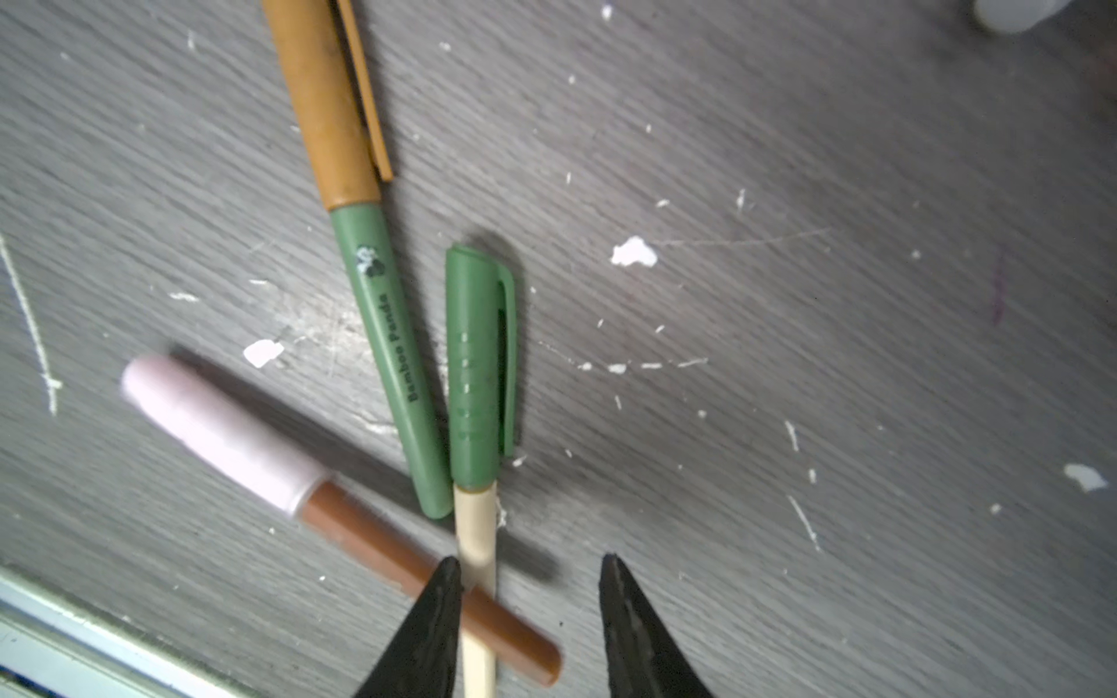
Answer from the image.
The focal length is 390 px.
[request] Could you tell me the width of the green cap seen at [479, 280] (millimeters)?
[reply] 17 mm.
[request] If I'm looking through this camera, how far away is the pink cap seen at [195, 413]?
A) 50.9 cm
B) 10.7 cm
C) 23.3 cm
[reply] B
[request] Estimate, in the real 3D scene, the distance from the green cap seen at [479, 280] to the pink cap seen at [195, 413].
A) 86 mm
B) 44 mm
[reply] A
